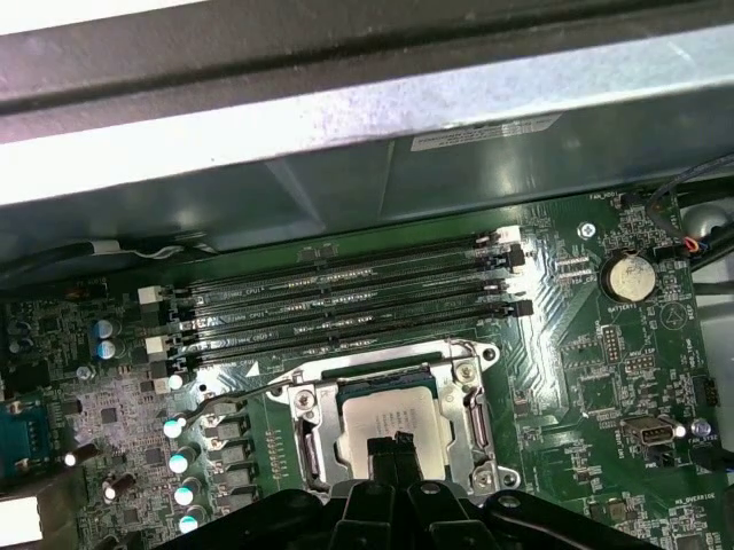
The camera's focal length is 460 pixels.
Do you think the point at [177, 156] or the cpu at [380, 415] is closer to the camera?
=> the point at [177, 156]
I'm trying to tell which is farther from the camera, the case wall at [344, 127] or the point at [210, 465].
=> the point at [210, 465]
I'd like to know the distance between the case wall at [344, 127] and the cpu at [380, 415]. (in cm) Roughly is fine.
=> approx. 16 cm
